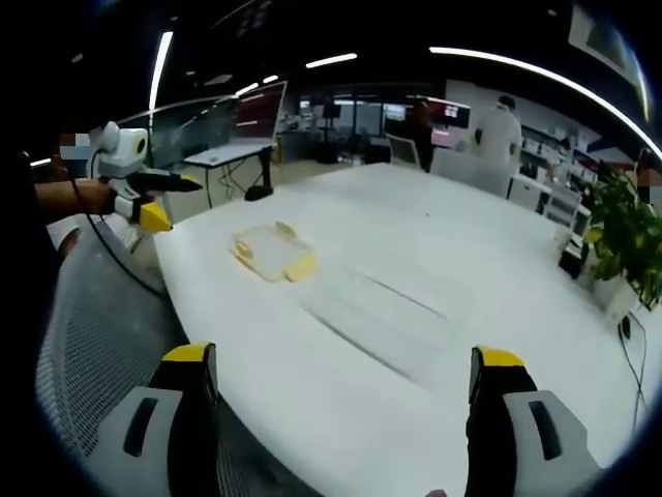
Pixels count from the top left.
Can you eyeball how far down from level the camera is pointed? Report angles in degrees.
33°
